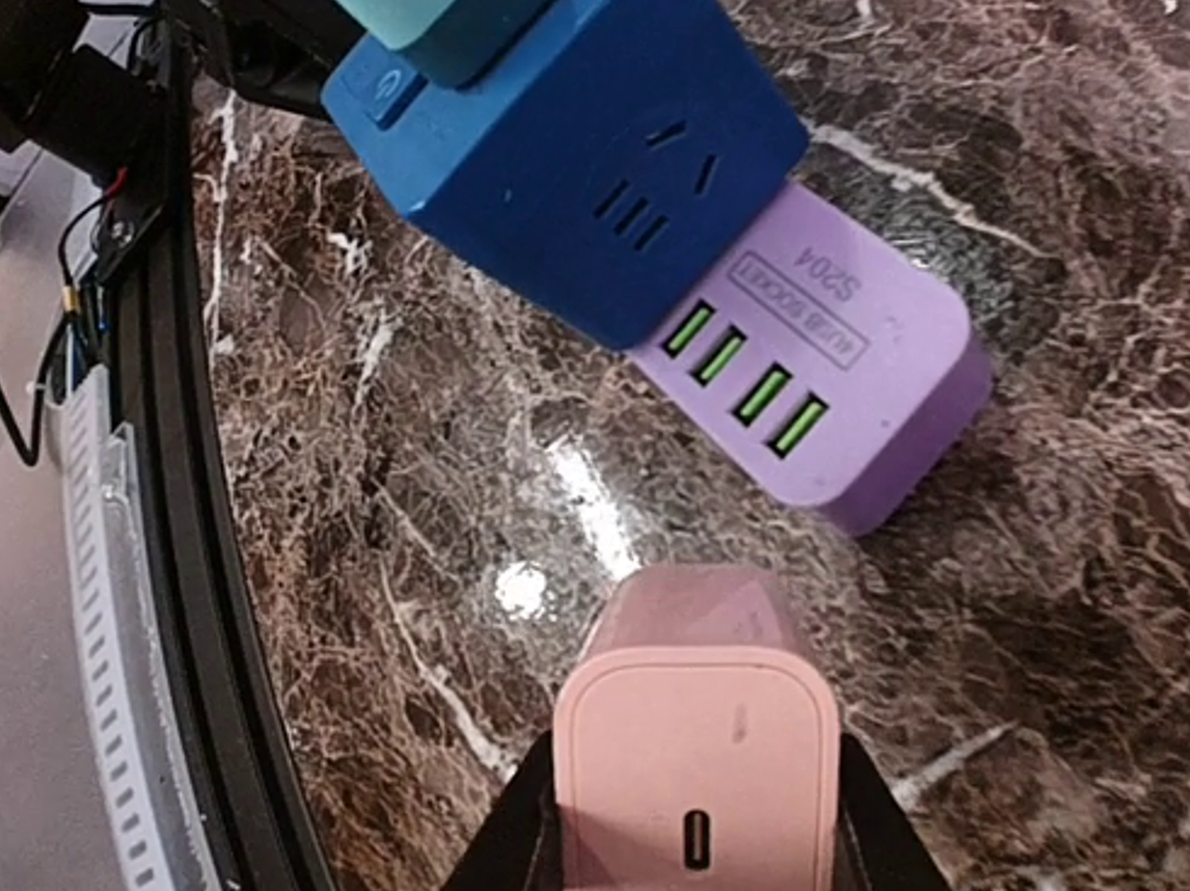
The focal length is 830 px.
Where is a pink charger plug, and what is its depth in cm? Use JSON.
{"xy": [695, 729], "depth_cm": 7.4}
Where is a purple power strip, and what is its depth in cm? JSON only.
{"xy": [824, 358], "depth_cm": 14.7}
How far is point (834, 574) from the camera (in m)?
0.164
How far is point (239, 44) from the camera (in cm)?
18.6
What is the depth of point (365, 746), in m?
0.198
